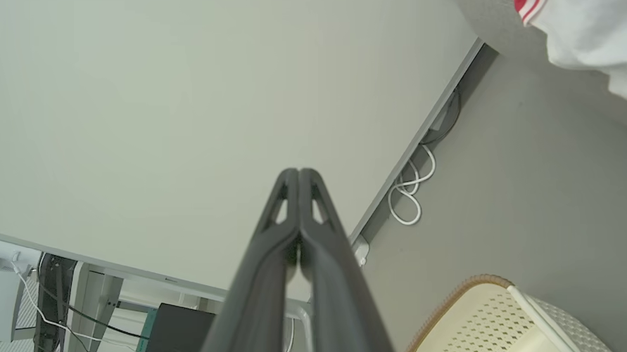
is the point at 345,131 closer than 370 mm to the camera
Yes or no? No
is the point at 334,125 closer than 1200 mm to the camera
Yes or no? Yes
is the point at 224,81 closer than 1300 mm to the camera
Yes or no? Yes
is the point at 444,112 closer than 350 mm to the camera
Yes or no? No
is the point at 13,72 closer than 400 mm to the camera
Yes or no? No
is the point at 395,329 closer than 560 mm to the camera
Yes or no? No
